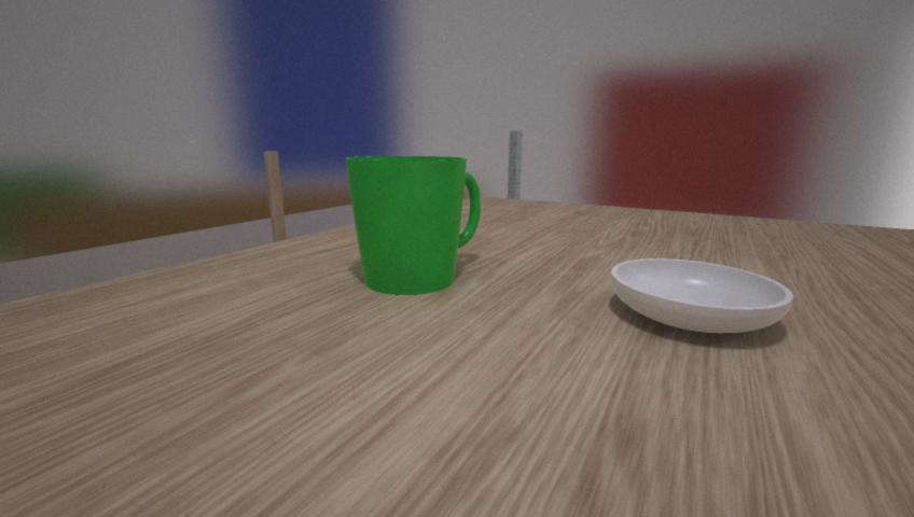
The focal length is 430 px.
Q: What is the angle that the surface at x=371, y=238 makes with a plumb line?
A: 6°
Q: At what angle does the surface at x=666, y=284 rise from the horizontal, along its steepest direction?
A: 35°
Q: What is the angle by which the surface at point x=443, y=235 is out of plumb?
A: 6°
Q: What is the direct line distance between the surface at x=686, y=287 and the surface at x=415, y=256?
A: 0.198 m
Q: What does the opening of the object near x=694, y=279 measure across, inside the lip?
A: 0.094 m
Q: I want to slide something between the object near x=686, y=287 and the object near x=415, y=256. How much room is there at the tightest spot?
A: 0.114 m
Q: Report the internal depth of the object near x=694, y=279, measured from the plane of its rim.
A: 0.023 m
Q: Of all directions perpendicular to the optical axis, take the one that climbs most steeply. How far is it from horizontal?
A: 75°
